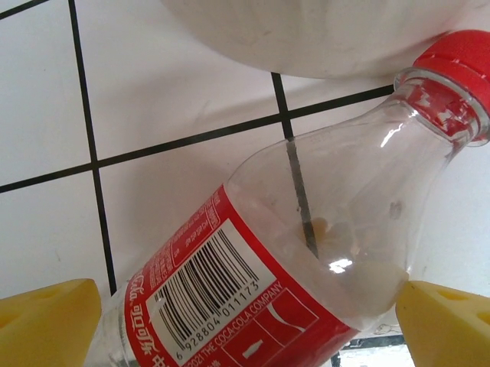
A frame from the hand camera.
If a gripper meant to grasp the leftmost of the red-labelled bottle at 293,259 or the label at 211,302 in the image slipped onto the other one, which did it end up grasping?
the red-labelled bottle

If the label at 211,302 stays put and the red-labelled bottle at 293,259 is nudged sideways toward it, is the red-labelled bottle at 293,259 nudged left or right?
left

